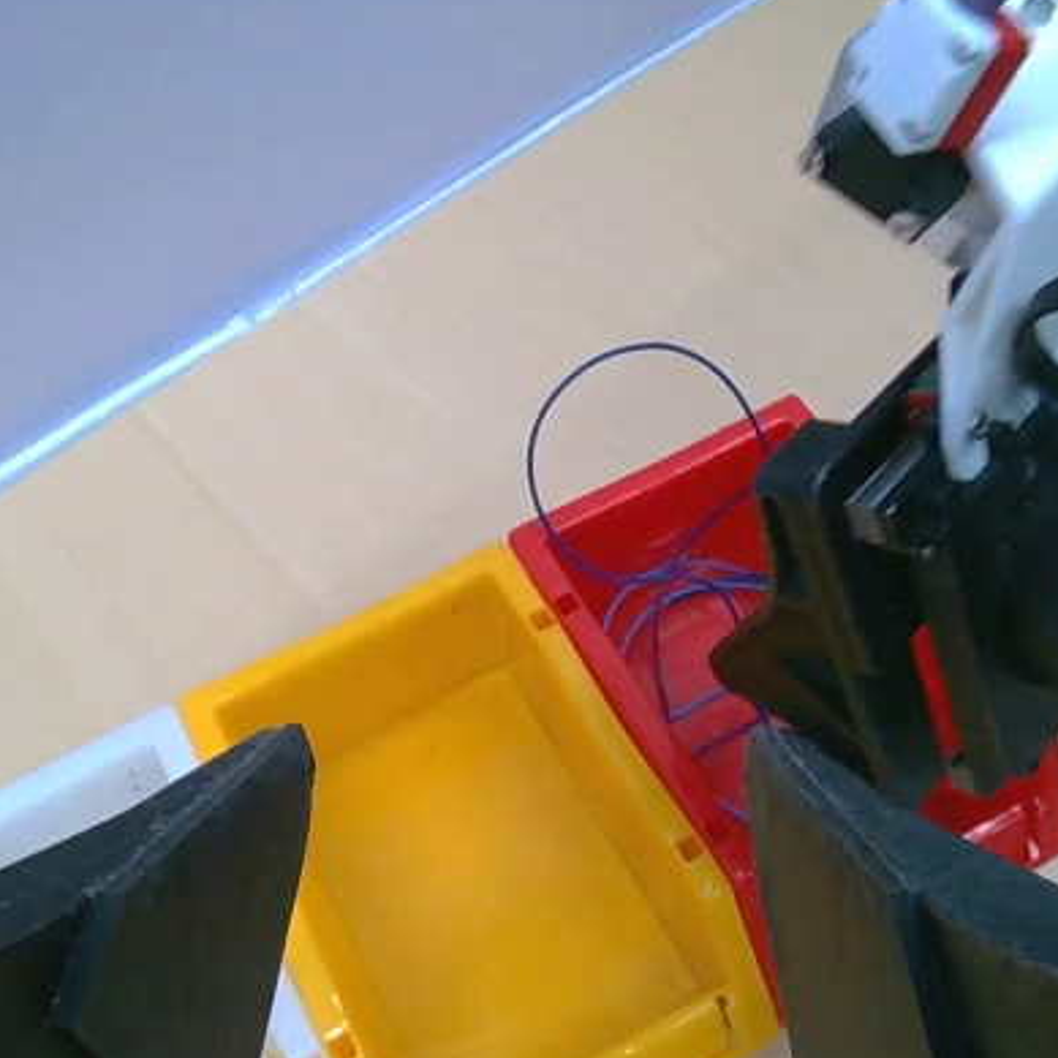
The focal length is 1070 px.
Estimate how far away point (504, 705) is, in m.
0.42
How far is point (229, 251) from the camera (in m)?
0.49
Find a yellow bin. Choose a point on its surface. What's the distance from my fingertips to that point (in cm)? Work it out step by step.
Where the fingertips would meet: pixel (526, 746), depth: about 14.9 cm
Yellow bin: pixel (520, 956), depth: about 37.6 cm
Ahead = object depth - fingertip depth = 37.6 - 14.9 = 22.7 cm
Right of the fingertips: about -1.1 cm
Down from the fingertips: about 9.9 cm
Straight-line distance = sqrt(ahead^2 + right^2 + down^2) = sqrt(22.7^2 + (-1.1)^2 + 9.9^2) = 24.8 cm
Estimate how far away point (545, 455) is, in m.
0.47
